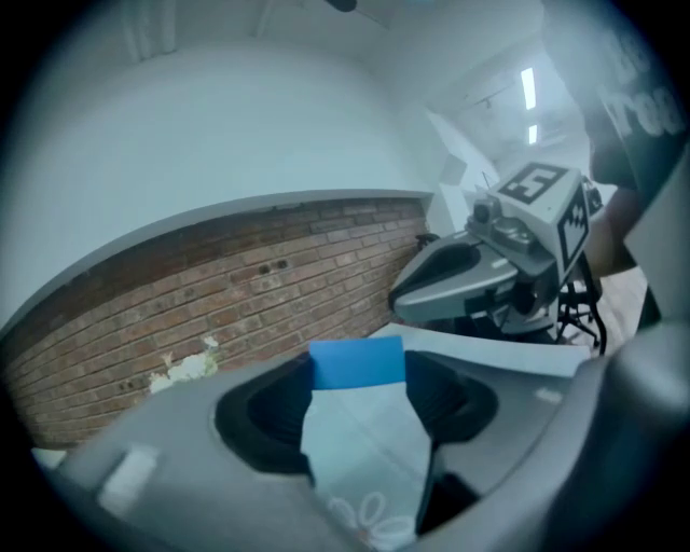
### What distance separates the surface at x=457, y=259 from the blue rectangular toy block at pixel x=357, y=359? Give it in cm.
14.0 cm

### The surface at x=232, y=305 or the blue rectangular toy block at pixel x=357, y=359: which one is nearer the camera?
the blue rectangular toy block at pixel x=357, y=359

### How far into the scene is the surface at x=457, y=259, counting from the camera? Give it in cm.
15.3 cm

